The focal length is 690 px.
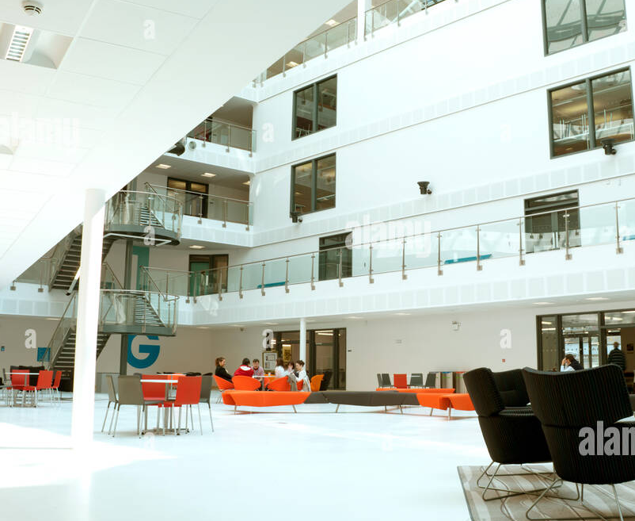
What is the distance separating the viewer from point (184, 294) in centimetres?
2252

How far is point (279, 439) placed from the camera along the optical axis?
901cm

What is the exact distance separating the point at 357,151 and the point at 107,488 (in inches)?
651

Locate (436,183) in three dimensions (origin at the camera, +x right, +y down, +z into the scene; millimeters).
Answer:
(3196, -2048, 18249)

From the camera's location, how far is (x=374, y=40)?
2094 centimetres

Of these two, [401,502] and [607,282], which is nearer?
[401,502]

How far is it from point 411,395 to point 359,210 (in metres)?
7.81

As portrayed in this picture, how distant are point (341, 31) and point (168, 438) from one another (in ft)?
54.1

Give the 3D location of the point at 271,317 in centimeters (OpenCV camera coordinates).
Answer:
(-130, 166, 2018)

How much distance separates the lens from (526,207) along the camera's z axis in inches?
637

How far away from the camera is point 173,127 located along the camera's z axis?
6482 mm

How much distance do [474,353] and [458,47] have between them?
26.9ft

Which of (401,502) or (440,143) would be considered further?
(440,143)

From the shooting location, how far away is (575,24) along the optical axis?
52.7 feet

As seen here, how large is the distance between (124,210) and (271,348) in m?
6.41

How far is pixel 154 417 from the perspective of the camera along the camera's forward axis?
13.1m

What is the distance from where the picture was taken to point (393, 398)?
46.1 ft

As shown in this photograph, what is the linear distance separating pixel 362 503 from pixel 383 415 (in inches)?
367

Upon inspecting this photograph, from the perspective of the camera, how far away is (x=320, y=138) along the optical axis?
22.4m

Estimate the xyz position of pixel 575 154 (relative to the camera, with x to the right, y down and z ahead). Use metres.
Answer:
(5.93, -2.44, 15.42)

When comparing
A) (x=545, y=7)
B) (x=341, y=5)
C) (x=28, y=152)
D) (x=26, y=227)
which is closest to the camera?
(x=341, y=5)

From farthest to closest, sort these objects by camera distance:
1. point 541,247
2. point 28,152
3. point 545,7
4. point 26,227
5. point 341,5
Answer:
point 545,7
point 541,247
point 26,227
point 28,152
point 341,5

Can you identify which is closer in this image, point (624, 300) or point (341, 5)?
point (341, 5)
